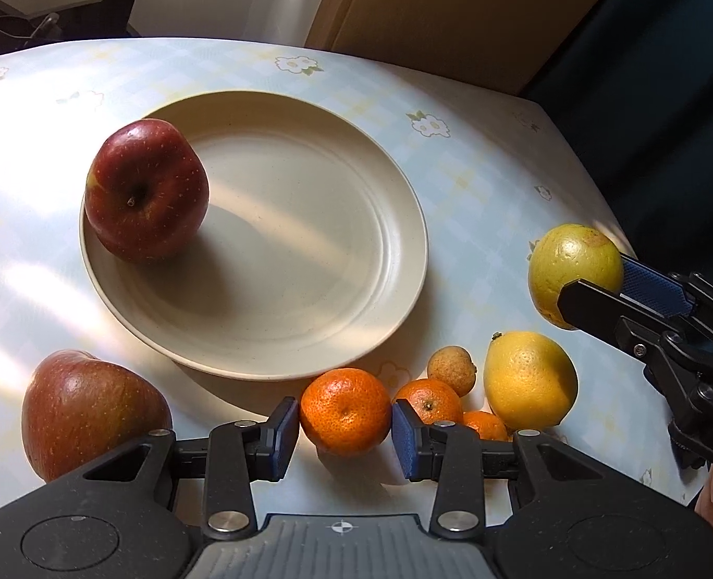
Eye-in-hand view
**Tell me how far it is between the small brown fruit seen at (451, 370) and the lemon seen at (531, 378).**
about 4.5 cm

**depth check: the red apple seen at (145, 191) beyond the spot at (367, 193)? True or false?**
false

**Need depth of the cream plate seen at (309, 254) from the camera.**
about 21.8 cm

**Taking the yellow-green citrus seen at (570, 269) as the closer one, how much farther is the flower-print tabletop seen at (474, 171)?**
about 19.0 cm

